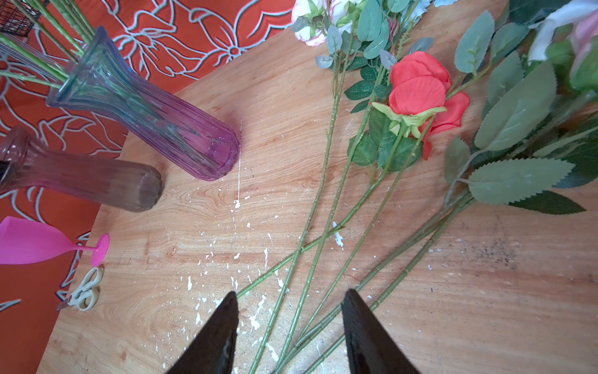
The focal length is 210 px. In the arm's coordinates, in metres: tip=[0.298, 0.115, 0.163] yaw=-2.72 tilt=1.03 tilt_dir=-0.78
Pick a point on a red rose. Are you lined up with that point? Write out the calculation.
Red rose: pixel (417, 87)
Where the gripper would land, going straight down: (366, 293)
Gap right in the image ≈ 0.089 m
Gap up in the image ≈ 0.173 m
Image right, in the arm's axes = (cos(yaw), sin(yaw)) = (cos(-2.72), sin(-2.72)) = (-0.912, -0.409)
Image up, in the arm's axes = (-sin(yaw), cos(yaw)) = (0.409, -0.912)
Move = gap right × image right + gap up × image up = 0.089 × (-0.912, -0.409) + 0.173 × (0.409, -0.912) = (-0.010, -0.194) m
Target = tip + move = (0.298, 0.115) + (-0.010, -0.194) = (0.288, -0.079) m
Length of the move = √((-0.010)² + (-0.194)²) = 0.194 m
Lined up (within 0.02 m)? 0.194 ≥ 0.02, so no
